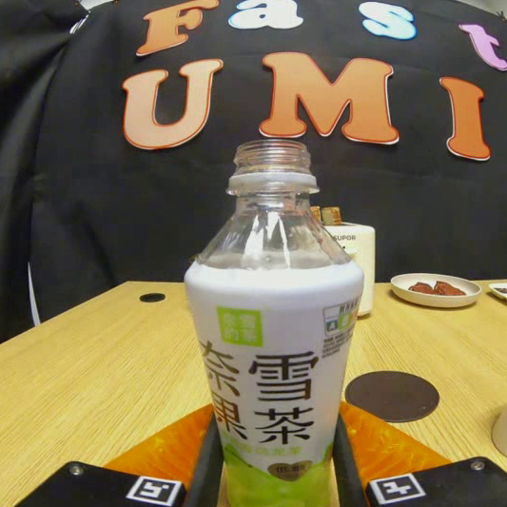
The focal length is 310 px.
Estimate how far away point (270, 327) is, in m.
0.080
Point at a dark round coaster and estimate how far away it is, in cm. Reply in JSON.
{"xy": [392, 396], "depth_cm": 24.2}
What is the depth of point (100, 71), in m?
0.612
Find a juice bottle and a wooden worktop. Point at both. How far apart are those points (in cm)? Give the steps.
Juice bottle: at (273, 339), depth ~ 8.1 cm
Wooden worktop: at (61, 385), depth ~ 24.1 cm
Gap in the image plane ~ 24.7 cm
Depth gap = 24.1 - 8.1 = 16.0 cm
Total distance = sqrt(gap in the image plane**2 + depth gap**2) = sqrt(24.7**2 + 16.0**2) = 29.4 cm
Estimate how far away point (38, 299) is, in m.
0.697
